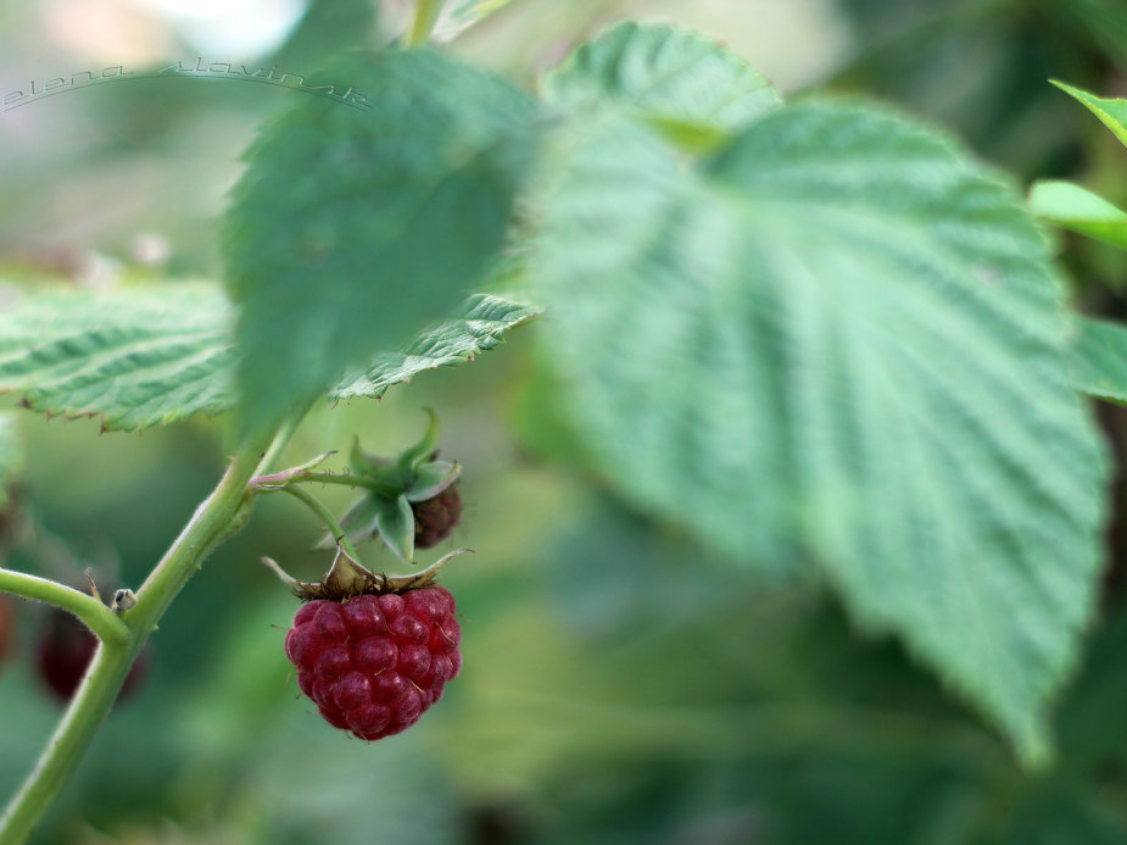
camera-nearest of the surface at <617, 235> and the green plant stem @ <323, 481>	surface at <617, 235>
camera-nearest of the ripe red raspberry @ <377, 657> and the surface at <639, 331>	surface at <639, 331>
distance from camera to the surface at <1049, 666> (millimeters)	146
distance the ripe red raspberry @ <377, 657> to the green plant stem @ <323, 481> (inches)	1
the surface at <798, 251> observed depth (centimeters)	15
